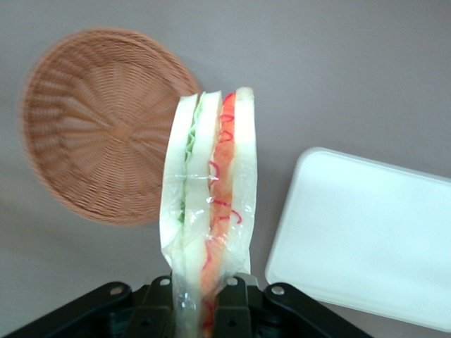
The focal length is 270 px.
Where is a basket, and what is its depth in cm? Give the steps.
Pixel: (103, 93)
Opposite edges: (72, 210), (131, 32)
Span in the image = sqrt((131 - 72)^2 + (210 - 32)^2) = 188 px
Real span: about 28.7 cm
Depth = focal length * real span / span in the image = 270 * 28.7 / 188 = 41.2 cm
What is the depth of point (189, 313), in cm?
11.0
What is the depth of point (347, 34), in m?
0.413
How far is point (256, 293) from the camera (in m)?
0.114
